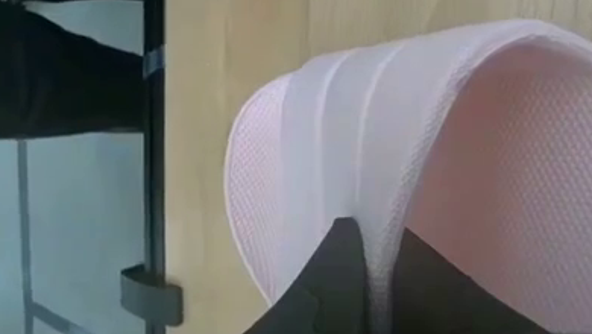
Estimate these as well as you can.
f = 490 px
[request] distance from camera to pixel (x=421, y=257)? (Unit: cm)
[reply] ~8.4cm.
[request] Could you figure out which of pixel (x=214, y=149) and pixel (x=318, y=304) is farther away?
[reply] Pixel (x=214, y=149).
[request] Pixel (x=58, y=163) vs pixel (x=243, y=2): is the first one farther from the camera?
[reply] Yep.
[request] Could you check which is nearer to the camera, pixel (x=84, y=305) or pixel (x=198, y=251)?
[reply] Pixel (x=198, y=251).
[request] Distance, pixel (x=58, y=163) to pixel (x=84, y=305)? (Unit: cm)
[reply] ~56.6cm.
